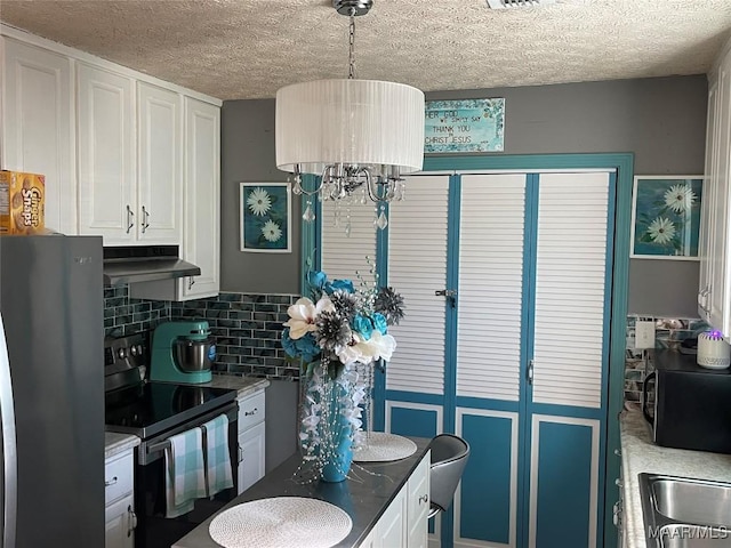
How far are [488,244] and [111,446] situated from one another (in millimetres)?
1960

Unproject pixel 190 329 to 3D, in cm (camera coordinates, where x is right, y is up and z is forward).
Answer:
(-91, -29, 356)

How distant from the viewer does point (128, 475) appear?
9.06ft

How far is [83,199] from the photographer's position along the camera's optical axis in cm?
282

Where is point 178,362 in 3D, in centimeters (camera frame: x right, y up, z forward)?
(-98, -46, 359)

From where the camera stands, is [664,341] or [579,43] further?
[664,341]

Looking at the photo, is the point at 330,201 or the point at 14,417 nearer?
the point at 14,417

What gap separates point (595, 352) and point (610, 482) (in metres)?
0.63

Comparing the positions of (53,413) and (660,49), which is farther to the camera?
(660,49)

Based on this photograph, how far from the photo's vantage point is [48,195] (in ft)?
8.68

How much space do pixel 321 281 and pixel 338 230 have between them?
1625 mm

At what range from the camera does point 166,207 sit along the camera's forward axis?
3.37 meters

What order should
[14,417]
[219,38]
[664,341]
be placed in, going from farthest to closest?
[664,341], [219,38], [14,417]

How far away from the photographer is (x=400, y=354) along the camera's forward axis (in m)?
3.61

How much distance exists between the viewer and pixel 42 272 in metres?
2.06

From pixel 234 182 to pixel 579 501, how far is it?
97.5 inches

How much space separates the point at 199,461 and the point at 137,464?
1.22 feet

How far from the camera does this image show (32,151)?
2.55 metres

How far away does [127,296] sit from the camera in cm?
359

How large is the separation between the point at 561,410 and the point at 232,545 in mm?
2073

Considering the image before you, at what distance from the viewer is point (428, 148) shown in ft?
11.4

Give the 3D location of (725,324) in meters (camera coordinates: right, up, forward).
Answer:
(1.14, -0.16, 2.16)

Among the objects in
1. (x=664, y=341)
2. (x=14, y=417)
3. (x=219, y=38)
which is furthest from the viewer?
(x=664, y=341)
